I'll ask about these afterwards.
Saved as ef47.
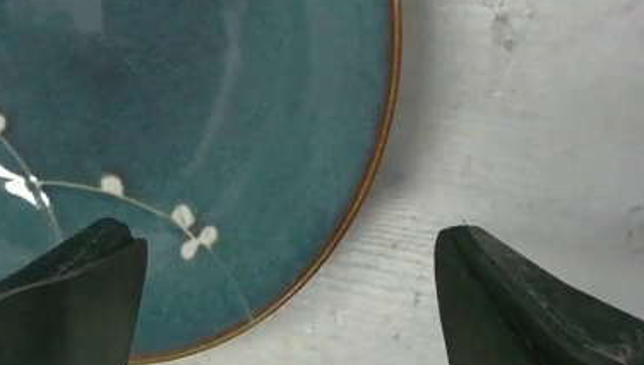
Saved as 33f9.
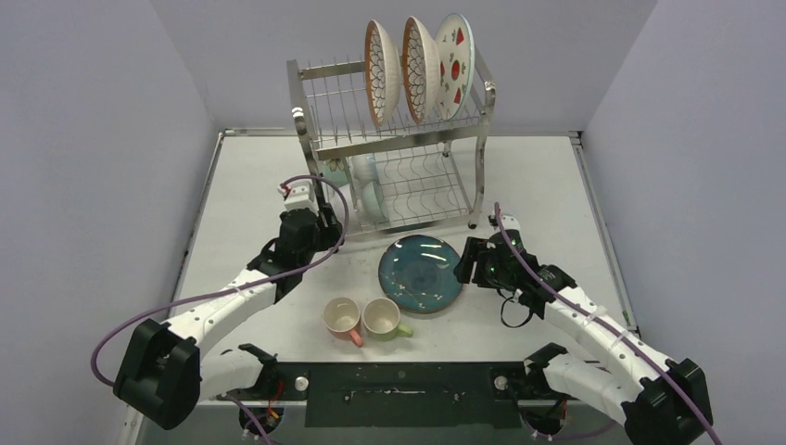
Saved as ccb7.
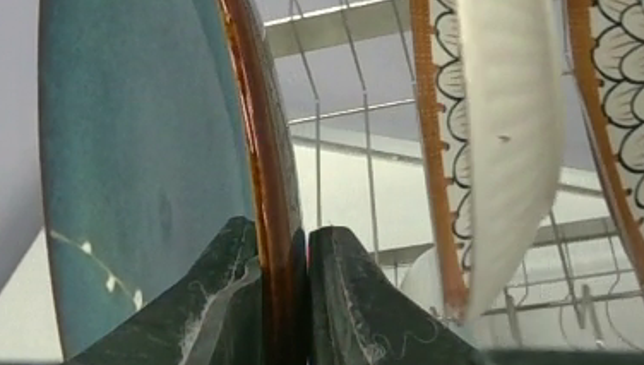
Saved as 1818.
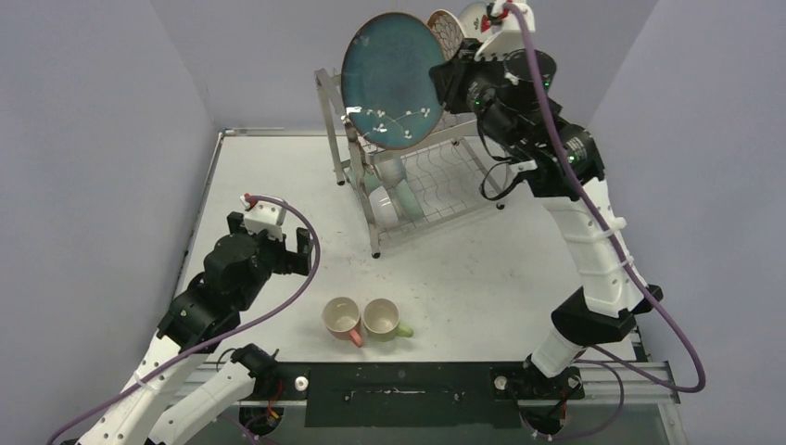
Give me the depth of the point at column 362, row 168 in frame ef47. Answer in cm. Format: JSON {"result_cm": 20.8}
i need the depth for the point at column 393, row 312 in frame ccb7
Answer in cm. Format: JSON {"result_cm": 9.6}
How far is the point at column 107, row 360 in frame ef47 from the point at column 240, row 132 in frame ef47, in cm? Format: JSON {"result_cm": 12.1}
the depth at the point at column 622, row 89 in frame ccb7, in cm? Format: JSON {"result_cm": 37.0}
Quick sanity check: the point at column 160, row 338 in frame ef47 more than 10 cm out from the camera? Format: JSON {"result": true}
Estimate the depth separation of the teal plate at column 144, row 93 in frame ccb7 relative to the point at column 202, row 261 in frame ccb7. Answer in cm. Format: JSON {"result_cm": 10.4}
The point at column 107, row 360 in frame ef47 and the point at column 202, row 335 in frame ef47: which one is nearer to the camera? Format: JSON {"result": "point at column 107, row 360 in frame ef47"}
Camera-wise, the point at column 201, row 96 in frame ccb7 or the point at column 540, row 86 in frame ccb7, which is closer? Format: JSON {"result": "point at column 201, row 96 in frame ccb7"}
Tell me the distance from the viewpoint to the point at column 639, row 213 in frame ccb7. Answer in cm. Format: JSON {"result_cm": 35.4}
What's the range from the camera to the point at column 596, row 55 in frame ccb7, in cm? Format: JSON {"result_cm": 37.8}
